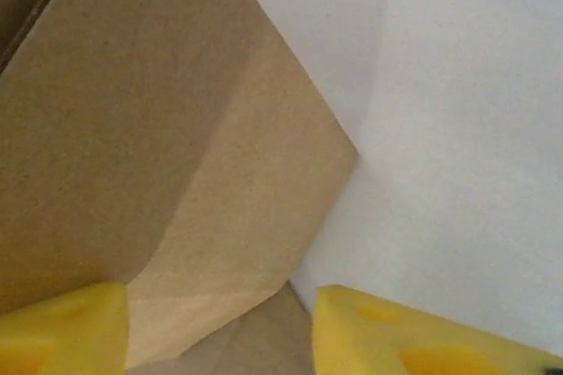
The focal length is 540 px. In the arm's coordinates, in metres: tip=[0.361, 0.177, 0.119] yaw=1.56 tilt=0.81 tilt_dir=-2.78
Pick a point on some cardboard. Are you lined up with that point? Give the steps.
Cardboard: pixel (45, 99)
Spot straight below the gripper: (325, 289)
Error right in the picture: about -0.006 m
Error up in the picture: about 0.026 m
Picture right, in the arm's axes = (cos(yaw), sin(yaw)) = (cos(1.56), sin(1.56)) = (0.011, 1.000)
Picture up, in the arm's axes = (-sin(yaw), cos(yaw)) = (-1.000, 0.011)
Move = error right * picture right + error up * picture up = -0.006 * (0.011, 1.000) + 0.026 * (-1.000, 0.011) = (-0.026, -0.006) m
Goal = tip + move = (0.361, 0.177) + (-0.026, -0.006) = (0.335, 0.171) m
Distance to move = sqrt((-0.026)^2 + (-0.006)^2) = 0.027 m
Lined up (within 0.02 m)? 0.027 >= 0.02, so no
